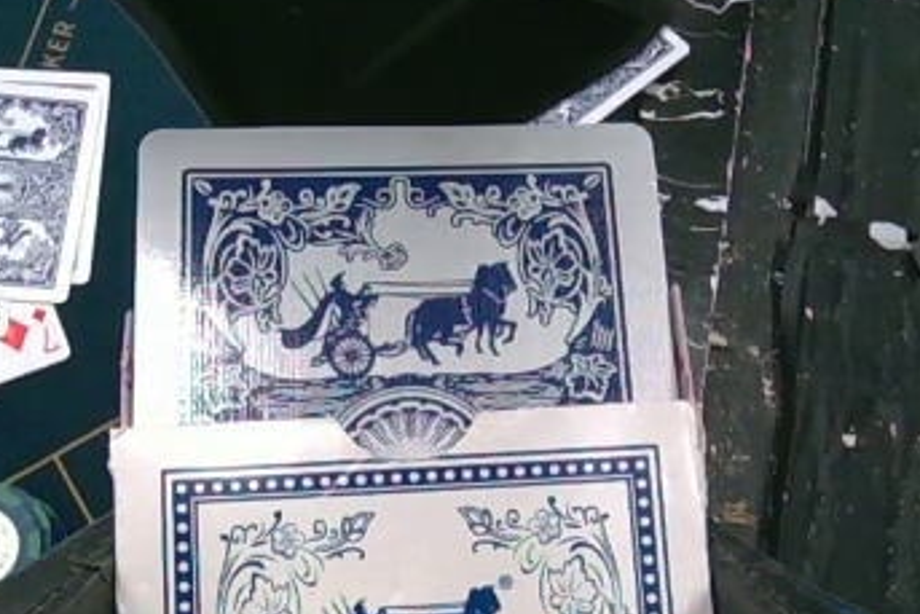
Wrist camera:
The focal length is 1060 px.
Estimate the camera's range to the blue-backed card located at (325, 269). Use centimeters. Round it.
The depth is 12 cm.
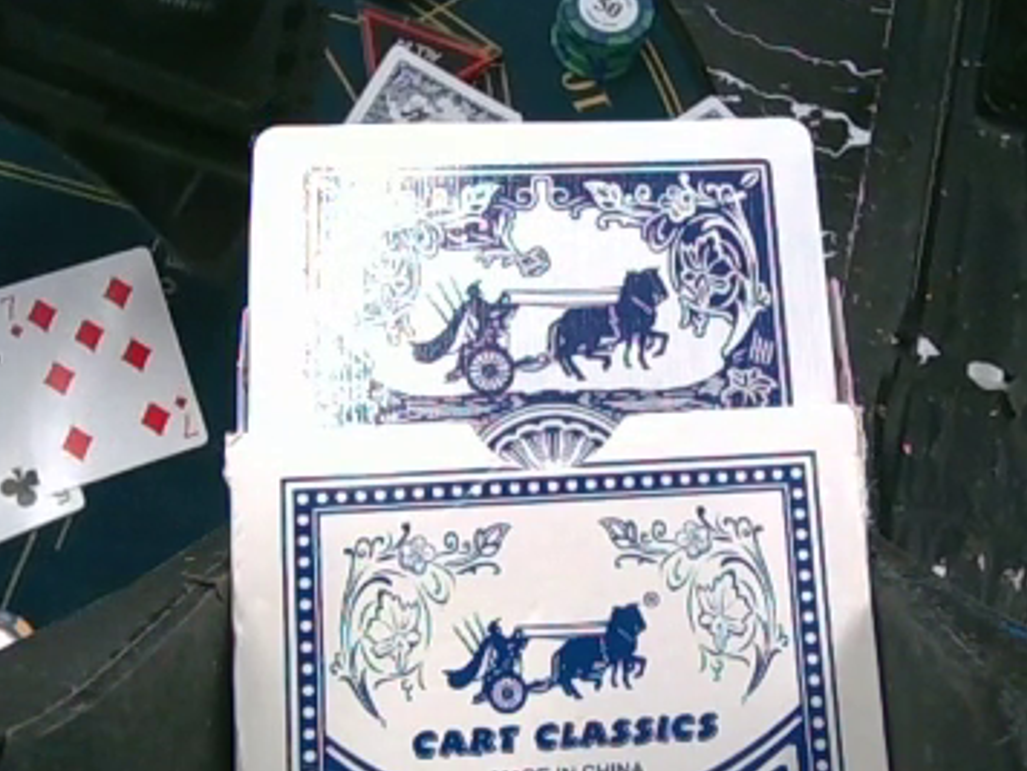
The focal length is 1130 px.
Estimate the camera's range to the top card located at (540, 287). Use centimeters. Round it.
The depth is 12 cm.
